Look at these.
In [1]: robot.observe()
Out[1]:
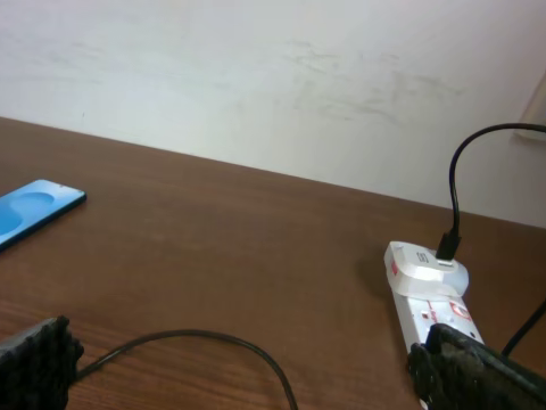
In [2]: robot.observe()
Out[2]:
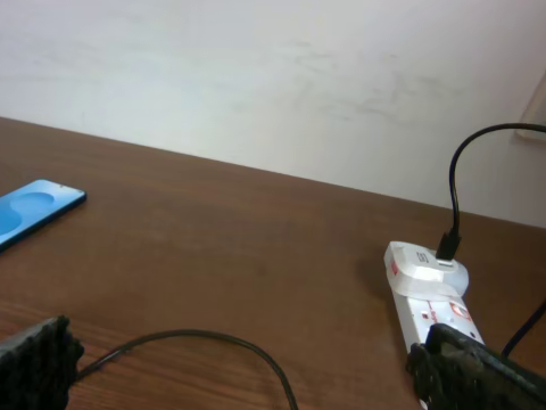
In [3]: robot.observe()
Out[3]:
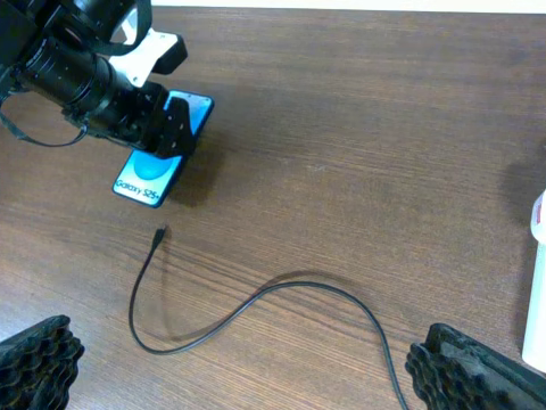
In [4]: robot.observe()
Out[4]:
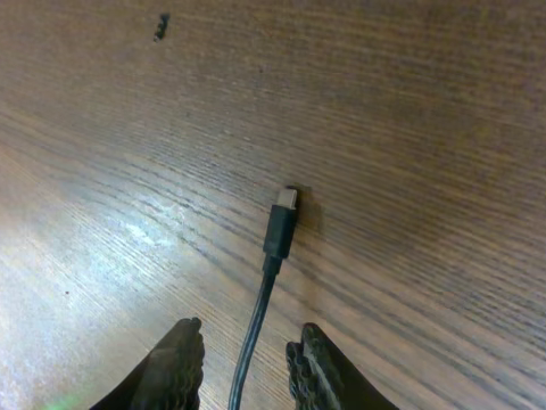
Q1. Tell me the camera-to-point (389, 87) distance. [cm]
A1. 11.5

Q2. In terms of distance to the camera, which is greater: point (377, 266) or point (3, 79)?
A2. point (3, 79)

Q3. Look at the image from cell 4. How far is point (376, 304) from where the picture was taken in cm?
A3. 12.8

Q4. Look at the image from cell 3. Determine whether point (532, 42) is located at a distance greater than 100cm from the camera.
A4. Nope

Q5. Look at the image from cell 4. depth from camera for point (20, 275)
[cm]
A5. 28.1

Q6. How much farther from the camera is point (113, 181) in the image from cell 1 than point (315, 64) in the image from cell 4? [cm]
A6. 37.5

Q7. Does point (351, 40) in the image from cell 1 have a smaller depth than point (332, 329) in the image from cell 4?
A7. Nope

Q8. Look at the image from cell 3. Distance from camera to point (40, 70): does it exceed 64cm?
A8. Nope

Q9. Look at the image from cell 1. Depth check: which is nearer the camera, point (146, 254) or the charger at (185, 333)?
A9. charger at (185, 333)

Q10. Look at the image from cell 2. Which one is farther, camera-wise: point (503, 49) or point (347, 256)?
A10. point (503, 49)

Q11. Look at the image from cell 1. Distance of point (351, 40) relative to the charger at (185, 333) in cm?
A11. 45.0

